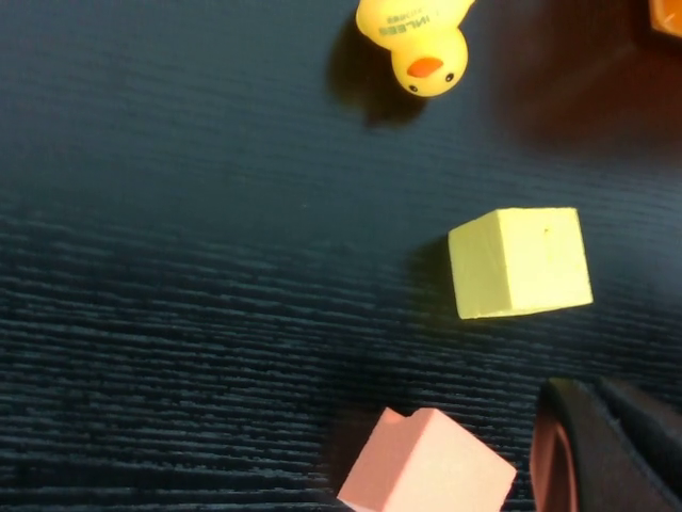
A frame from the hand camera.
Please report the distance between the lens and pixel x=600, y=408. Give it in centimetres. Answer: Close to 9.7cm.
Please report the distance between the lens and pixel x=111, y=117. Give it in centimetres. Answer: Close to 22.8cm.
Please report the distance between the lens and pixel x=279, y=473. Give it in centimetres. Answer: Close to 22.2cm.
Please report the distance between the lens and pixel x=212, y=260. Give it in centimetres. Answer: Close to 23.0cm.
